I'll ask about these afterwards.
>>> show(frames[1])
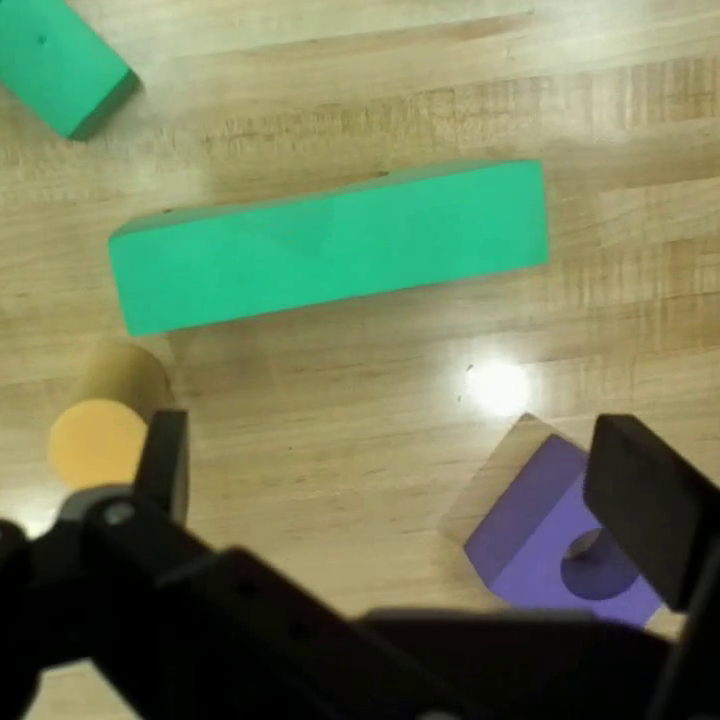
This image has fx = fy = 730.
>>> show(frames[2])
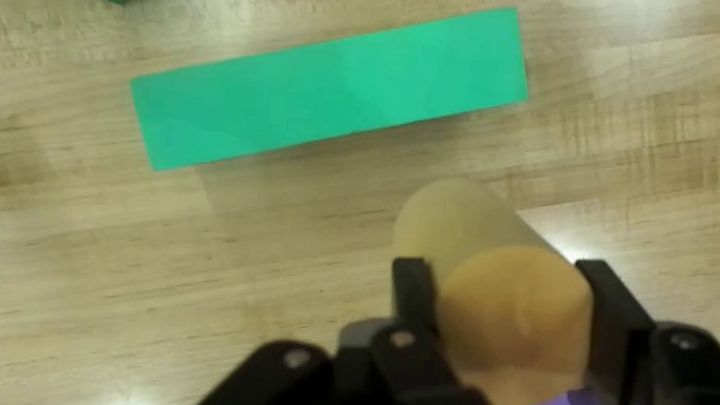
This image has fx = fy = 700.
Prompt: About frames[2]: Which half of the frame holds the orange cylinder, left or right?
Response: Right.

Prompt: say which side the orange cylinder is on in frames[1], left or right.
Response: Left.

